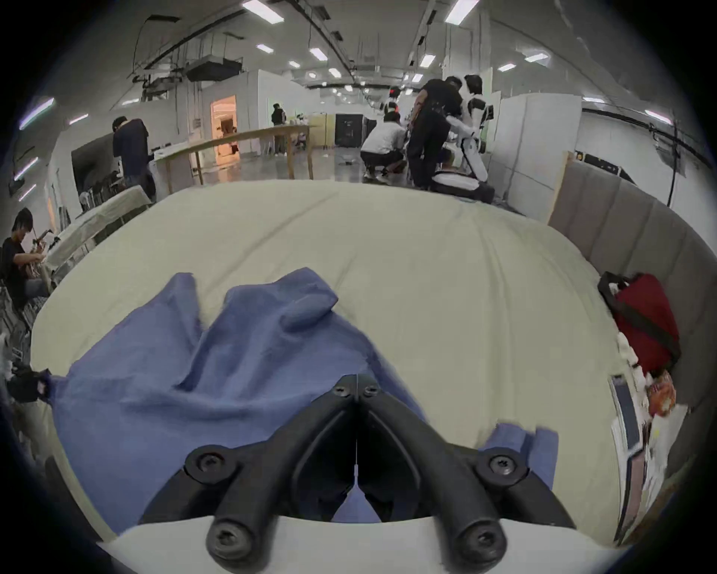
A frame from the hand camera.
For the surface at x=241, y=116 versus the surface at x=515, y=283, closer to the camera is the surface at x=515, y=283.
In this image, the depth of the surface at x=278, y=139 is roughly 506.3 cm.
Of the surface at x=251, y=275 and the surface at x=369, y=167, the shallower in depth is the surface at x=251, y=275.
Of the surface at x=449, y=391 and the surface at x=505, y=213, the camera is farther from the surface at x=505, y=213.
